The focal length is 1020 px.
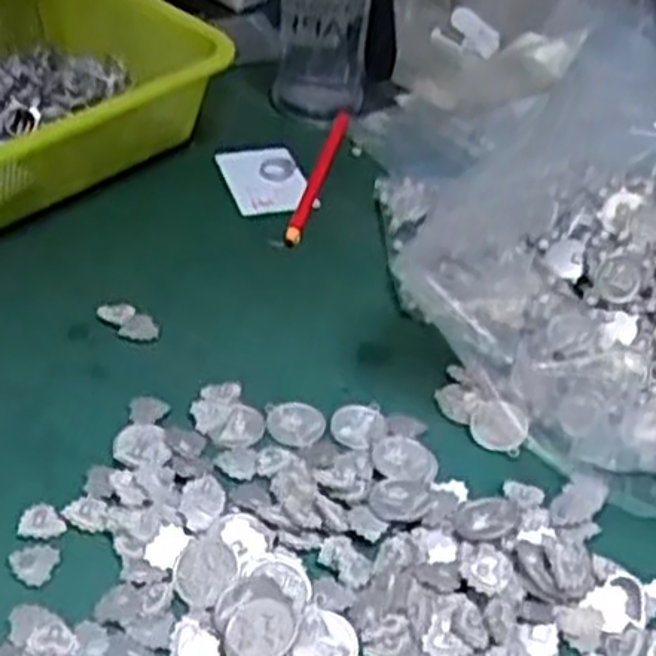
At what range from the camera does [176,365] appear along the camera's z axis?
0.551m

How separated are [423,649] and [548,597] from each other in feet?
0.202

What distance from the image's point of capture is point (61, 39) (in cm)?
76.2

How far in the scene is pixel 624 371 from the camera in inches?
20.39

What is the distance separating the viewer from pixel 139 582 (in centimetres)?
43.3

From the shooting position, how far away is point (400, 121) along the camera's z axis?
2.566 feet

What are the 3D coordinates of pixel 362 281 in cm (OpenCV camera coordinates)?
(2.1, -2.8, 62.2)

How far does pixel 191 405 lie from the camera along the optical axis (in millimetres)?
525

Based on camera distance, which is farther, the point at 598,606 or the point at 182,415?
the point at 182,415

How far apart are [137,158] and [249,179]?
0.076 meters

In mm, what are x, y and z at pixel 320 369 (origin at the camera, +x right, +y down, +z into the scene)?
(-4, 23, 562)

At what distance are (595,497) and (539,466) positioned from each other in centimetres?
3.3

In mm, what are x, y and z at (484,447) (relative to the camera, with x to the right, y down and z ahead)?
(80, 61, 523)

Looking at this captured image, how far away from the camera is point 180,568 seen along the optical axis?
1.433ft

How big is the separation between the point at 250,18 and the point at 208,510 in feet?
1.831

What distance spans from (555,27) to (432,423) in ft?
1.743

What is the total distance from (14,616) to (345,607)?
13.7 cm

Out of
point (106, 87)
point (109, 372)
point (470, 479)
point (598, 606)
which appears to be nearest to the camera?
point (598, 606)

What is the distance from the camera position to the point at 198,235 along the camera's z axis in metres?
0.644

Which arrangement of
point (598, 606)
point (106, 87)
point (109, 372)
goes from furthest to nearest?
point (106, 87)
point (109, 372)
point (598, 606)

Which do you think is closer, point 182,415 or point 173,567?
point 173,567

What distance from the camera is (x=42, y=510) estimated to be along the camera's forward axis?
0.460 m
